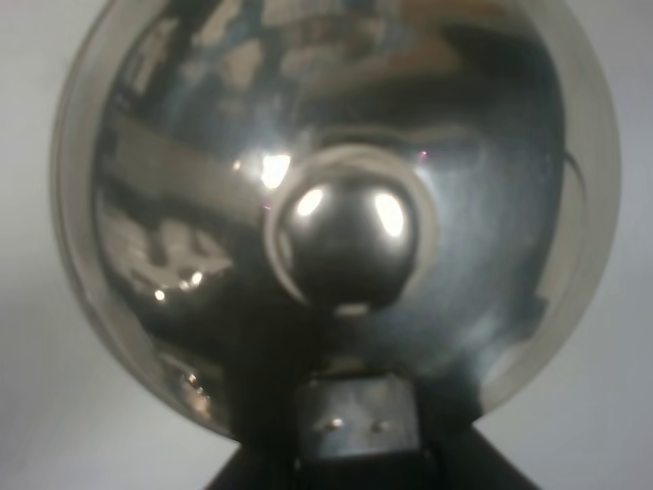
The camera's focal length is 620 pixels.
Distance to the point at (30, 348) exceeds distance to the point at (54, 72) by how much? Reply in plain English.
Just about 1.7 inches.
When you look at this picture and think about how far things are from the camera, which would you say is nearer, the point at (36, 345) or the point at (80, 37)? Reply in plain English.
That would be the point at (80, 37).
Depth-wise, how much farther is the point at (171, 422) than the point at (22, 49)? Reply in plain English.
by 4.9 inches
